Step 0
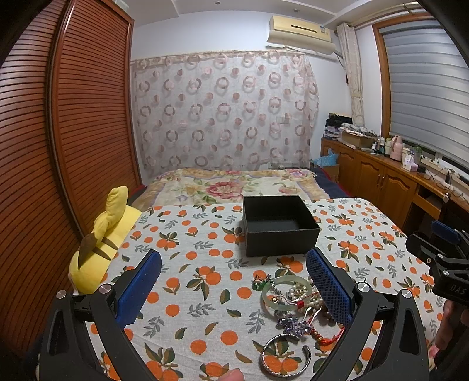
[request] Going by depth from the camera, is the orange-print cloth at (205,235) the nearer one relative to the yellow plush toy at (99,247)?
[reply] Yes
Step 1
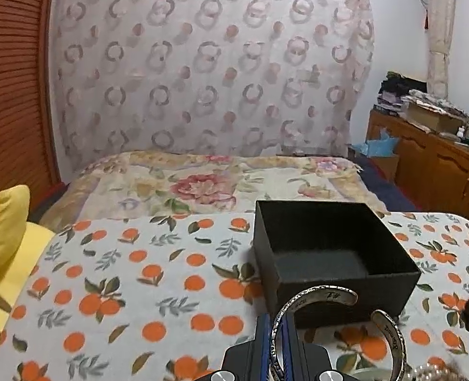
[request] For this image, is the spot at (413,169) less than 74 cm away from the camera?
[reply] No
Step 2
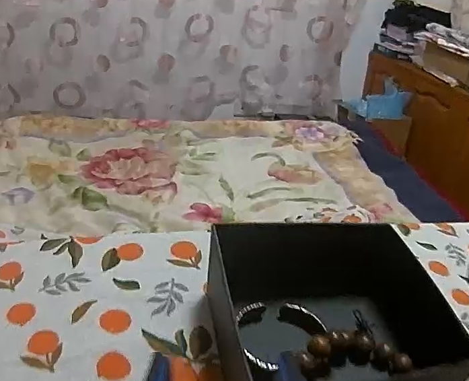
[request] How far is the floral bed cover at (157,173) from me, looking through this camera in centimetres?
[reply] Approximately 108.0 cm
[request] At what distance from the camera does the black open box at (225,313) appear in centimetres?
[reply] Approximately 21.1 cm
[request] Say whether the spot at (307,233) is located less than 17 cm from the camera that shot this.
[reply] No
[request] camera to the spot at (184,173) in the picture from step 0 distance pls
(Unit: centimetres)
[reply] Approximately 143.8 cm
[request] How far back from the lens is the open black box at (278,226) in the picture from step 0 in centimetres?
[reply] Approximately 38.6 cm
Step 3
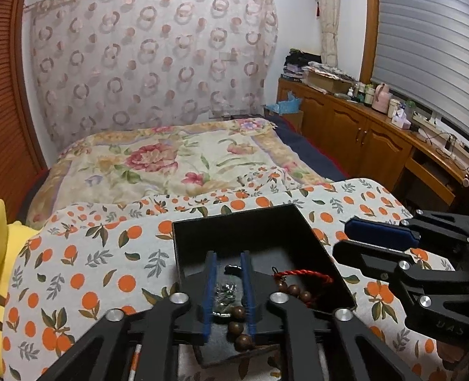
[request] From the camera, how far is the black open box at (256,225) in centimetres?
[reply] Approximately 21.8 cm
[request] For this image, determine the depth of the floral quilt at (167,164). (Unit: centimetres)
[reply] Approximately 91.6 cm
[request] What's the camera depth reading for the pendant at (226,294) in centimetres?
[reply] Approximately 18.6 cm
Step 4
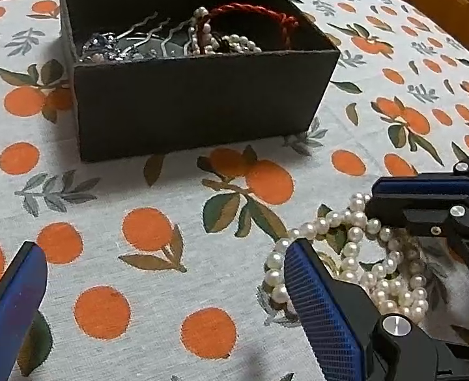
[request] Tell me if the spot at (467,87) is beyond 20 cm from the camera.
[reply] Yes
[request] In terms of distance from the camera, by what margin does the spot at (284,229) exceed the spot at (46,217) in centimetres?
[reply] Approximately 2.6 cm
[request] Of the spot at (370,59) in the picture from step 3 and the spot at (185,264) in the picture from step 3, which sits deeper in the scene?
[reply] The spot at (370,59) in the picture from step 3
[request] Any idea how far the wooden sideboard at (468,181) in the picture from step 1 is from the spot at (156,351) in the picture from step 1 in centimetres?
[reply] Approximately 168.1 cm
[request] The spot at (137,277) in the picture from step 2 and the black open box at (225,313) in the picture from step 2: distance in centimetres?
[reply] Approximately 10.5 cm
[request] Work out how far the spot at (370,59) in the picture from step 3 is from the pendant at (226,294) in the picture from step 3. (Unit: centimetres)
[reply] Approximately 214.4 cm
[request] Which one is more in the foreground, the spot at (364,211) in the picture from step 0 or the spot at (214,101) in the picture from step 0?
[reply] The spot at (364,211) in the picture from step 0
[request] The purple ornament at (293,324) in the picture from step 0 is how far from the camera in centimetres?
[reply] Approximately 17.7 cm
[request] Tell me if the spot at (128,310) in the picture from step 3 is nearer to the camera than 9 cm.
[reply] No
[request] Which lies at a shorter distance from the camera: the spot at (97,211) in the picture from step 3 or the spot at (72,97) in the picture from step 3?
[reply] The spot at (97,211) in the picture from step 3
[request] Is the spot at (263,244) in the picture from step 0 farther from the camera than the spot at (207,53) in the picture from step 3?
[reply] No
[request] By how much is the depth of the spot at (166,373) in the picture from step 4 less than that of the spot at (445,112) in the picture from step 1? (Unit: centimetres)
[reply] 129.7 cm
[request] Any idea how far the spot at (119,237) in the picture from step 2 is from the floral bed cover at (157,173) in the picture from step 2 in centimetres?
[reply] Approximately 76.2 cm
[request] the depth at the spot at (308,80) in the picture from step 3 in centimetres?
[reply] Approximately 165.6 cm
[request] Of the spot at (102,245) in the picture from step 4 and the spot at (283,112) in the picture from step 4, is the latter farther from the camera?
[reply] Yes
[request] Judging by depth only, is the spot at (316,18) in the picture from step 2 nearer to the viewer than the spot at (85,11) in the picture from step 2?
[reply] No
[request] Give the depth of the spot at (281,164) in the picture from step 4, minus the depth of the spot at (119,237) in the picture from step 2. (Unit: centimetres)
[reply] -12.0 cm
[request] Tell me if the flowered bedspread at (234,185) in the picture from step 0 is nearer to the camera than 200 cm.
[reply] Yes
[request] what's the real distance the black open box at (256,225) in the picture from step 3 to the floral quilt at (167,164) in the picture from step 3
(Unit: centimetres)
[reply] Approximately 78.5 cm
